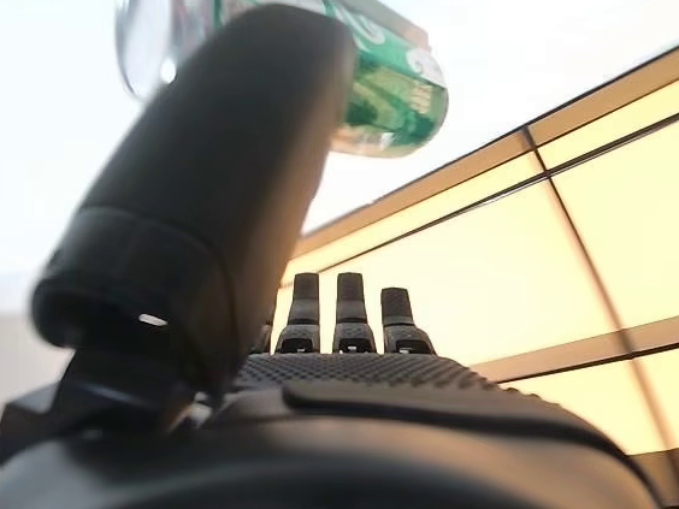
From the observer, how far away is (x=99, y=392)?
0.048 m

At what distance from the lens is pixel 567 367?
49.0 cm

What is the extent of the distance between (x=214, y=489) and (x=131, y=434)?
15 mm

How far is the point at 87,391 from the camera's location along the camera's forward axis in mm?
48

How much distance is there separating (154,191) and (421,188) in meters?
0.492

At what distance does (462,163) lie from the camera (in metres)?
0.489

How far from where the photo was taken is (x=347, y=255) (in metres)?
0.577

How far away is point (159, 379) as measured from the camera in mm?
51

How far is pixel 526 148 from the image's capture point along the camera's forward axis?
46.1 cm

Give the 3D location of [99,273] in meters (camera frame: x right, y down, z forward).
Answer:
(-0.032, 0.003, 0.046)

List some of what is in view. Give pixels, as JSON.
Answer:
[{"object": "can", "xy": [395, 81]}]

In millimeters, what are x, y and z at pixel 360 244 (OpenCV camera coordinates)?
(32, -14, 567)

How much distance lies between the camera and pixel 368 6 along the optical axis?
0.180 meters
